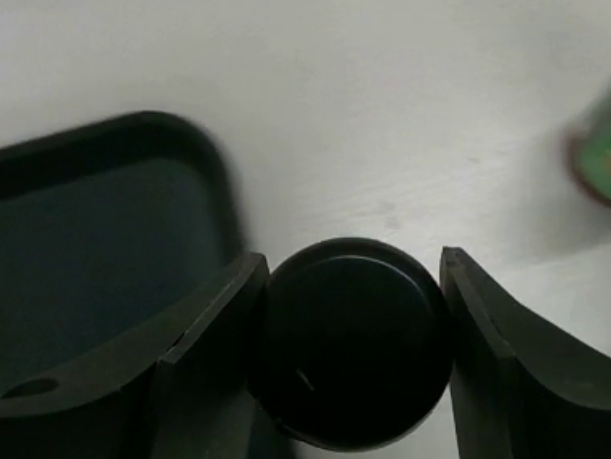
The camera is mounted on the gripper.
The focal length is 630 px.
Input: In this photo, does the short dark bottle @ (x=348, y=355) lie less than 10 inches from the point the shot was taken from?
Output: Yes
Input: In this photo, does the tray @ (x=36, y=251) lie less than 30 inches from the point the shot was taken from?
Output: Yes
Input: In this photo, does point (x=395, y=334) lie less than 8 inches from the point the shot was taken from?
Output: Yes
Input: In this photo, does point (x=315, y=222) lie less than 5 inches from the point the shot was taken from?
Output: No
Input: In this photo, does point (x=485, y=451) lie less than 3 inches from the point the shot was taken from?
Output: No
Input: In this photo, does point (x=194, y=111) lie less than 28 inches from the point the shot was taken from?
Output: Yes
